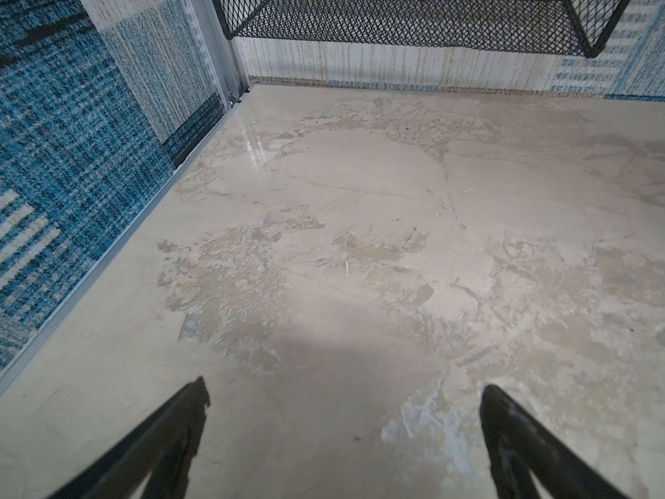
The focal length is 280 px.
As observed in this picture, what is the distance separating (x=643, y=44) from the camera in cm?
29.2

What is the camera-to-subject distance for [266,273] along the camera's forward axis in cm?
20.8

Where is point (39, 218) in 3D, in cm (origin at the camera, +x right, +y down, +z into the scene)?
(-24.4, -2.5, 24.1)

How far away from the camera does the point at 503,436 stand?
0.089 metres

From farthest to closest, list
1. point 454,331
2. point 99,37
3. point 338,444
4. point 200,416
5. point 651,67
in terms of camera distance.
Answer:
point 651,67
point 99,37
point 454,331
point 338,444
point 200,416

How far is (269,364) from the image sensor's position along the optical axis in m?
0.170

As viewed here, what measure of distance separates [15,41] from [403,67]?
1.221ft

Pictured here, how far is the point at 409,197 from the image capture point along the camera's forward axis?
0.241 m

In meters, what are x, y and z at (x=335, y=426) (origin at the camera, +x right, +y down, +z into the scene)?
(0.002, 0.086, 0.148)

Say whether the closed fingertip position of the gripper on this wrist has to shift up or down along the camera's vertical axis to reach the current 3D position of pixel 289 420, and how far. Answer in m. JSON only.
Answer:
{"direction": "down", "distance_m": 0.037}

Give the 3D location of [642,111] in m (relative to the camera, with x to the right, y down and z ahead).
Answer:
(0.339, -0.141, 0.287)

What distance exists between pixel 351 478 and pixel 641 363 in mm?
169

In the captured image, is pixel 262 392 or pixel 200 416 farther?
pixel 262 392

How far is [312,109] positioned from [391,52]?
0.426 ft

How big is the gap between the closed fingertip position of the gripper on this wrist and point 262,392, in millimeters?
83

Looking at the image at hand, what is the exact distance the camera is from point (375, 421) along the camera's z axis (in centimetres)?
14.8

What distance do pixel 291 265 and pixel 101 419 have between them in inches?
5.22

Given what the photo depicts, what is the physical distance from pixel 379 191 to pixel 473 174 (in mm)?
90

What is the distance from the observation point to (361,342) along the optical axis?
172 millimetres

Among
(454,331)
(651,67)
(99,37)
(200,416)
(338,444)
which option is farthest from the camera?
(651,67)

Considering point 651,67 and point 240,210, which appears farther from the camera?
point 651,67

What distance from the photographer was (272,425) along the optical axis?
152 millimetres

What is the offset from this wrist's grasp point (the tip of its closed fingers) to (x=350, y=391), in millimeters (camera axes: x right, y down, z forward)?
(7, 25, 62)

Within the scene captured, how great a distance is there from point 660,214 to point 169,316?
37.2cm

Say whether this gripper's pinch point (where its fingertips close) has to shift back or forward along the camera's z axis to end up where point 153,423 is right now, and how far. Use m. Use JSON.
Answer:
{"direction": "back", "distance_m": 0.020}

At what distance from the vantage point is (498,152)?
0.266 metres
